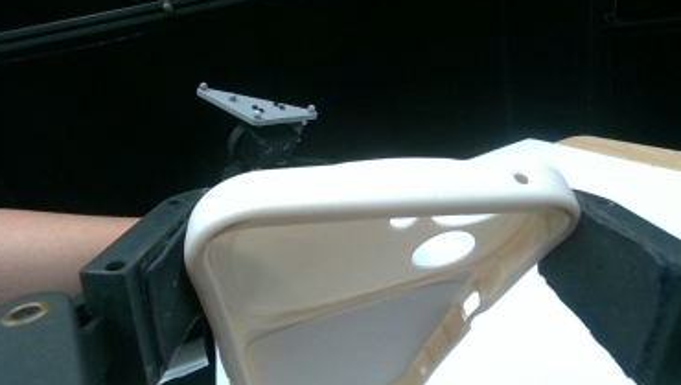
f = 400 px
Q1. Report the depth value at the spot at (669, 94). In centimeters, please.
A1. About 123.0 centimeters.

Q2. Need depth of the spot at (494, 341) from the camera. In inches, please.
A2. About 10.3 inches.

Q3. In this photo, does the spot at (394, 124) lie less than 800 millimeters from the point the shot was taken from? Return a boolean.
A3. False

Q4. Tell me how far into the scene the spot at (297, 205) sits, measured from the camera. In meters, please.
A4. About 0.070 meters.

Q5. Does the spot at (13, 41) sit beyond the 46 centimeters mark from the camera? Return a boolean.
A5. True

